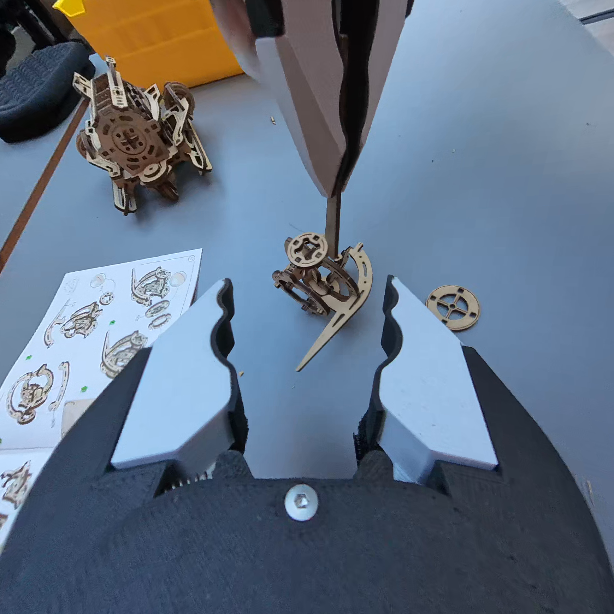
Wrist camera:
The larger built model located at (136, 137) — depth? Use centimeters. Spell it out.
Twenty-four centimetres
Pixel (609, 60) — depth? Use centimeters. Spell it out.
Twenty-two centimetres
The loose spoked disc located at (453, 308) — depth? Use centimeters. Spell it out.
Seventeen centimetres
The grey table located at (503, 185) — depth? Use centimeters. Spell it out.
Twenty centimetres
Pixel (333, 86) — depth? Use centimeters. Spell it out.
Ten centimetres
The yellow bin located at (147, 20) — depth? Use centimeters. Spell it out.
Thirty centimetres
Please tell me the depth of pixel (448, 211) as seen from the camera. Use centimeters. Spell it out.
Twenty centimetres
